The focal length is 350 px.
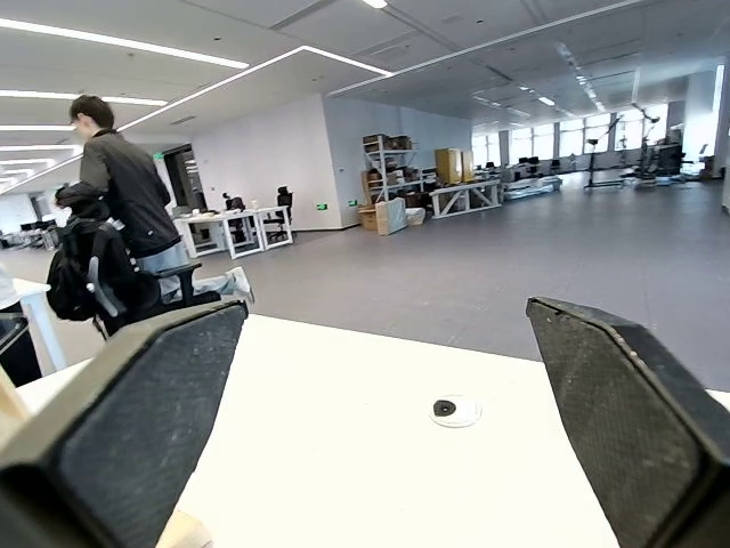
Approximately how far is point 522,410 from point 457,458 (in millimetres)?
102

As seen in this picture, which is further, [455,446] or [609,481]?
[455,446]

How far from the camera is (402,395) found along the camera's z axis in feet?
1.442

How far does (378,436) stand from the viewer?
378 millimetres

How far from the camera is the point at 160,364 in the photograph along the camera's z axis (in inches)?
2.59

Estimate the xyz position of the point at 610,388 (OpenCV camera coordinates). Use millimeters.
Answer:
(44, 19, 66)

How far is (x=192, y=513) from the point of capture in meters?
0.319

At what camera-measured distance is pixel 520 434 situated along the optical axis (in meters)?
0.354

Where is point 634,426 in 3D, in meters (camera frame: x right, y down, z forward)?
(0.045, 0.024, 0.061)

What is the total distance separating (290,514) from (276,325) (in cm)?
45.7

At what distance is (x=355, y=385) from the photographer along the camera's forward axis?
1.562 ft

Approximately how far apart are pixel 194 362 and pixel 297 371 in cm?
47.7

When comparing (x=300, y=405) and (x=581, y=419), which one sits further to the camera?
(x=300, y=405)

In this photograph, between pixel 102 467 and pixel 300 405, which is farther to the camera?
pixel 300 405

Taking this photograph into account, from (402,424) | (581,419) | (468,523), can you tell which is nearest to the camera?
(581,419)

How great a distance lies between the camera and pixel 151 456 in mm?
64

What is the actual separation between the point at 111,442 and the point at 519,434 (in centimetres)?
37.3

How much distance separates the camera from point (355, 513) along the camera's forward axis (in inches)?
11.67

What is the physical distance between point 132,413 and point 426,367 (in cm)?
45.6

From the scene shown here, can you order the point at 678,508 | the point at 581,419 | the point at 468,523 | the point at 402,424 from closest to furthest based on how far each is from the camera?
the point at 678,508, the point at 581,419, the point at 468,523, the point at 402,424

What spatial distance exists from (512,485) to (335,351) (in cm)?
34.2

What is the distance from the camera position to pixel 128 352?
62mm

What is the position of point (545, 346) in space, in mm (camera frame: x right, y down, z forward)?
(44, 15, 90)
